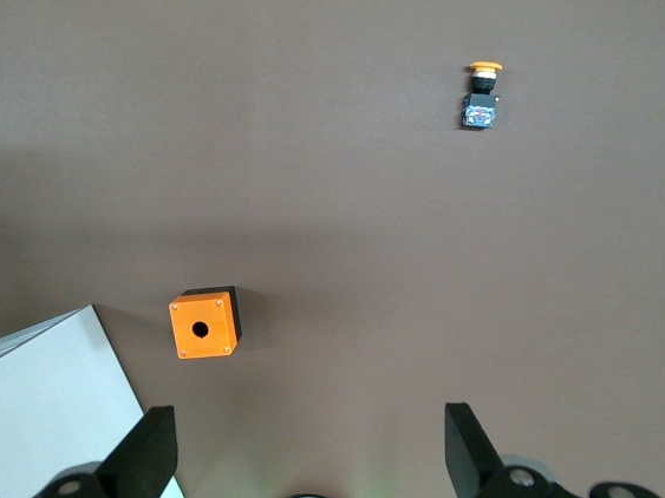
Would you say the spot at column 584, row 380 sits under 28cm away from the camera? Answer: no
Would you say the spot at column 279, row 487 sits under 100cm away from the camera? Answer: yes
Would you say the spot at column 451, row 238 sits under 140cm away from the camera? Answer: yes
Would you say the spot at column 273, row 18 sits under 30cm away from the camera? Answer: no
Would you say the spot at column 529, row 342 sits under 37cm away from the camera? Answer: no
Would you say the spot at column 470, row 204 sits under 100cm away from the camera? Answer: yes
